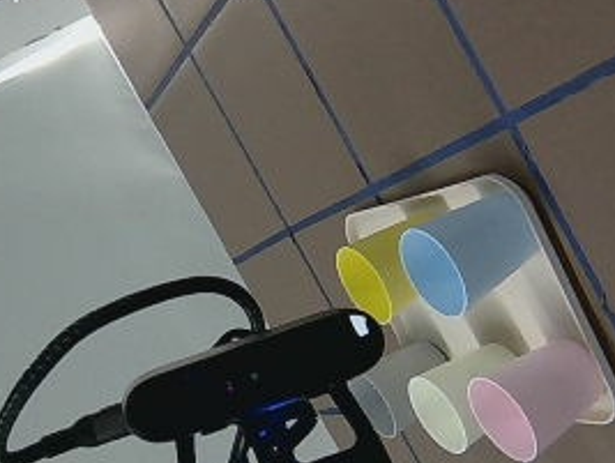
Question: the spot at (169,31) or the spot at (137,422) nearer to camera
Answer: spot at (137,422)

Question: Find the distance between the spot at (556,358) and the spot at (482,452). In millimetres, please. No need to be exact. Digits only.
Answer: 285

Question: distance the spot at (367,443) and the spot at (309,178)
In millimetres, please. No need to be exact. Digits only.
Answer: 822

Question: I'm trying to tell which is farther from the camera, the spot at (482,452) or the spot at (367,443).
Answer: spot at (482,452)

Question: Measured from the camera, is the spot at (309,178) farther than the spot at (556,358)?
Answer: Yes

